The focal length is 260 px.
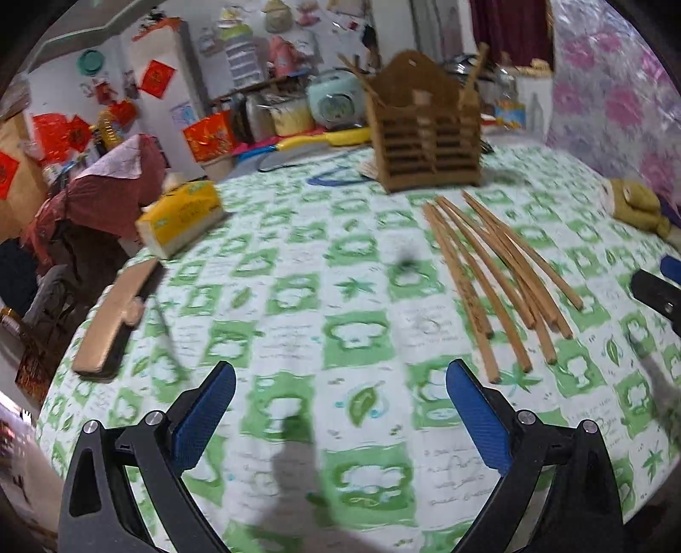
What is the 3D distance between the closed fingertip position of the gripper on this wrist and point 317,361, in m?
0.033

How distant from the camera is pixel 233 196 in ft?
1.437

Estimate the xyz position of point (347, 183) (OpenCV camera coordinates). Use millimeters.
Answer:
(8, -158, 367)

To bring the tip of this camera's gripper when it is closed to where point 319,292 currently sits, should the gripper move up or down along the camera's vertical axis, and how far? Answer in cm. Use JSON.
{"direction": "up", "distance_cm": 3.3}

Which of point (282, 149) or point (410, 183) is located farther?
point (282, 149)

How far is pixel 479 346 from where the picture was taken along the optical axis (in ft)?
0.473

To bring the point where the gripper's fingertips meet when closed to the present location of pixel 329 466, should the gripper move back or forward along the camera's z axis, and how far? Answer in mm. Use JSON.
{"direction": "back", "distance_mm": 23}

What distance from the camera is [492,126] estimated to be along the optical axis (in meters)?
0.562

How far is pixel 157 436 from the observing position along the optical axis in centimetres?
5.5

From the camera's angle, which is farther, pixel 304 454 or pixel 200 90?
pixel 200 90

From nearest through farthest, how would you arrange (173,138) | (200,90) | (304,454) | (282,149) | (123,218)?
(304,454) → (282,149) → (123,218) → (200,90) → (173,138)

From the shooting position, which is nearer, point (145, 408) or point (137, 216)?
point (145, 408)

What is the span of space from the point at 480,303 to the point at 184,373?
22.1 cm

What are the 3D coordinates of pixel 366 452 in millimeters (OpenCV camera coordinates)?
(12, 80, 111)

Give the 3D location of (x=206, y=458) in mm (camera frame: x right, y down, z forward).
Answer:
(-78, 97, 112)

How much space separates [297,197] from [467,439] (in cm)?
35.2

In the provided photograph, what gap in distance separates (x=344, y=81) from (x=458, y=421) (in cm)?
96.2

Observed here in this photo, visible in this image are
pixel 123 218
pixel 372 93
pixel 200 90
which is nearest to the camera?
pixel 372 93

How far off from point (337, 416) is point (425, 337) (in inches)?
2.88

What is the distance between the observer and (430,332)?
0.161 m

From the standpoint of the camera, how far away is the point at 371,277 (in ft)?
0.683

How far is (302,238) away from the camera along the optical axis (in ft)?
0.891

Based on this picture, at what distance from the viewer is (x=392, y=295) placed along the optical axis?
19.0cm

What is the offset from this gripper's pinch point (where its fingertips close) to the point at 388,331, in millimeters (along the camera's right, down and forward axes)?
(31, -8, 36)

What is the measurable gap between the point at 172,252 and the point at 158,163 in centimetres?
181.7

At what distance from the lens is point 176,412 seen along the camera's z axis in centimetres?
6.8

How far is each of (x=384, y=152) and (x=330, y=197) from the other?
3.74 inches
